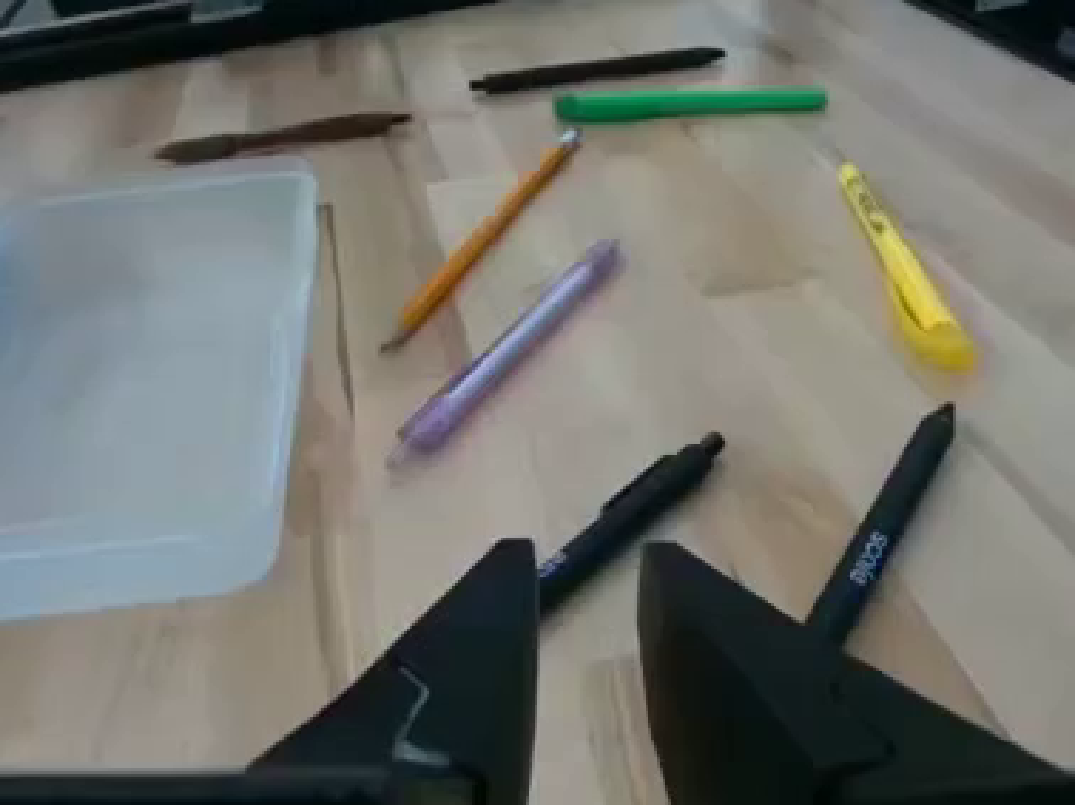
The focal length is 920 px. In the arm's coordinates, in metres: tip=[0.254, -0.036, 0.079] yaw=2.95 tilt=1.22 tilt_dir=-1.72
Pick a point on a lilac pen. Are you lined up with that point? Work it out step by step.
Lilac pen: at (467, 391)
Spot straight below the gripper: below the picture
Gap right in the picture ≈ -0.035 m
Gap up in the picture ≈ 0.174 m
Picture right, in the arm's axes = (cos(yaw), sin(yaw)) = (cos(2.95), sin(2.95)) = (-0.982, 0.190)
Picture up, in the arm's axes = (-sin(yaw), cos(yaw)) = (-0.190, -0.982)
Move = gap right × picture right + gap up × picture up = -0.035 × (-0.982, 0.190) + 0.174 × (-0.190, -0.982) = (0.001, -0.178) m
Target = tip + move = (0.254, -0.036) + (0.001, -0.178) = (0.255, -0.214) m
Length of the move = √(0.001² + (-0.178)²) = 0.178 m
Lined up (within 0.02 m)? 0.178 ≥ 0.02, so no
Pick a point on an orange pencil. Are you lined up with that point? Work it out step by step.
Orange pencil: at (422, 305)
Spot straight below the gripper: below the picture
Gap right in the picture ≈ -0.056 m
Gap up in the picture ≈ 0.235 m
Picture right, in the arm's axes = (cos(yaw), sin(yaw)) = (cos(2.95), sin(2.95)) = (-0.982, 0.190)
Picture up, in the arm's axes = (-sin(yaw), cos(yaw)) = (-0.190, -0.982)
Move = gap right × picture right + gap up × picture up = -0.056 × (-0.982, 0.190) + 0.235 × (-0.190, -0.982) = (0.010, -0.241) m
Target = tip + move = (0.254, -0.036) + (0.010, -0.241) = (0.264, -0.277) m
Length of the move = √(0.010² + (-0.241)²) = 0.241 m
Lined up (within 0.02 m)? 0.241 ≥ 0.02, so no
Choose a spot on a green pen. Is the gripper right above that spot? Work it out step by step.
Green pen: at (629, 106)
Spot straight below the gripper: below the picture
Gap right in the picture ≈ 0.045 m
Gap up in the picture ≈ 0.411 m
Picture right, in the arm's axes = (cos(yaw), sin(yaw)) = (cos(2.95), sin(2.95)) = (-0.982, 0.190)
Picture up, in the arm's axes = (-sin(yaw), cos(yaw)) = (-0.190, -0.982)
Move = gap right × picture right + gap up × picture up = 0.045 × (-0.982, 0.190) + 0.411 × (-0.190, -0.982) = (-0.122, -0.395) m
Target = tip + move = (0.254, -0.036) + (-0.122, -0.395) = (0.132, -0.431) m
Length of the move = √((-0.122)² + (-0.395)²) = 0.413 m
Lined up (within 0.02 m)? 0.413 ≥ 0.02, so no
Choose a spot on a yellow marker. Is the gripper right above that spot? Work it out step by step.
Yellow marker: at (934, 334)
Spot straight below the gripper: below the picture
Gap right in the picture ≈ 0.122 m
Gap up in the picture ≈ 0.181 m
Picture right, in the arm's axes = (cos(yaw), sin(yaw)) = (cos(2.95), sin(2.95)) = (-0.982, 0.190)
Picture up, in the arm's axes = (-sin(yaw), cos(yaw)) = (-0.190, -0.982)
Move = gap right × picture right + gap up × picture up = 0.122 × (-0.982, 0.190) + 0.181 × (-0.190, -0.982) = (-0.154, -0.155) m
Target = tip + move = (0.254, -0.036) + (-0.154, -0.155) = (0.100, -0.191) m
Length of the move = √((-0.154)² + (-0.155)²) = 0.218 m
Lined up (within 0.02 m)? 0.218 ≥ 0.02, so no
